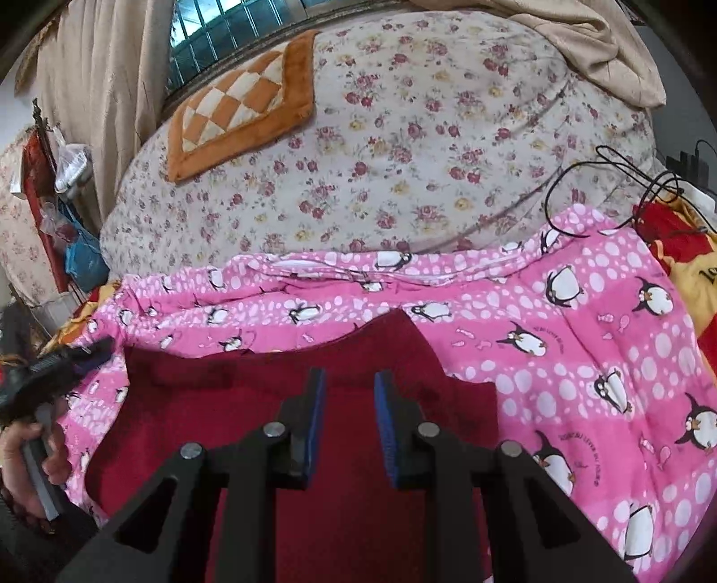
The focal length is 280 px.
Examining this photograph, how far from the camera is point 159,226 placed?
1.949ft

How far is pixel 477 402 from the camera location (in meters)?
0.173

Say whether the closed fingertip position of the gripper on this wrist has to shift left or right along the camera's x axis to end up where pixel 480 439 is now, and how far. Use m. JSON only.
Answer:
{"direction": "right", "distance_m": 0.086}

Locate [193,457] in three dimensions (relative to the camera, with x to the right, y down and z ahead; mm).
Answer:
(-45, 45, 63)

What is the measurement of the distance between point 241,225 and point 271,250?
0.104 meters

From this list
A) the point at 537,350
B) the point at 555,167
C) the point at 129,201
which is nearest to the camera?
the point at 537,350

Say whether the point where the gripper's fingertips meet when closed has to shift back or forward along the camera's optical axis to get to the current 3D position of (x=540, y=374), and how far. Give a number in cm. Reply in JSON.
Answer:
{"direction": "forward", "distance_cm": 6.0}

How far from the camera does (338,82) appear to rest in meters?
0.366

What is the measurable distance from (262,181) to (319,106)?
0.181 meters

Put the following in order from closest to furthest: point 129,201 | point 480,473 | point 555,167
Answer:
point 480,473 < point 555,167 < point 129,201

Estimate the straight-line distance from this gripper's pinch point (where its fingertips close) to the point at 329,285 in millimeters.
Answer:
295

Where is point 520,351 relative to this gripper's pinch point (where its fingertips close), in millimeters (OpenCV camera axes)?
(165, 7, 93)

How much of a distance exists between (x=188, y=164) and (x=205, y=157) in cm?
5.5

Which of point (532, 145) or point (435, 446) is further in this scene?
point (532, 145)

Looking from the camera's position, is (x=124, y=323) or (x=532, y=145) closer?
(x=532, y=145)

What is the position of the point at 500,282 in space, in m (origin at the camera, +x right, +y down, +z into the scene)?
(0.206, -0.032, 0.325)

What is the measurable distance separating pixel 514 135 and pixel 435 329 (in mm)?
354

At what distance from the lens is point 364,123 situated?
386 millimetres

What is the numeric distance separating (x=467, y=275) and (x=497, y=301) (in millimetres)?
70

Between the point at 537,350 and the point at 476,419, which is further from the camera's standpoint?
the point at 537,350

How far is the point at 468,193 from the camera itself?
0.355m

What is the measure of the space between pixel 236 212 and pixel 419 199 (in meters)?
0.352

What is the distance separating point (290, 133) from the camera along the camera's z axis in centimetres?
42.5

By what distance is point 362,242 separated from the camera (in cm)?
39.5

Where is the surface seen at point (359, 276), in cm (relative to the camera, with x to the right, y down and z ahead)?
(1.8, -4.2, 39.5)

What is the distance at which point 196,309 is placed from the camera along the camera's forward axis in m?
0.499

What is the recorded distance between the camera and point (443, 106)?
0.343m
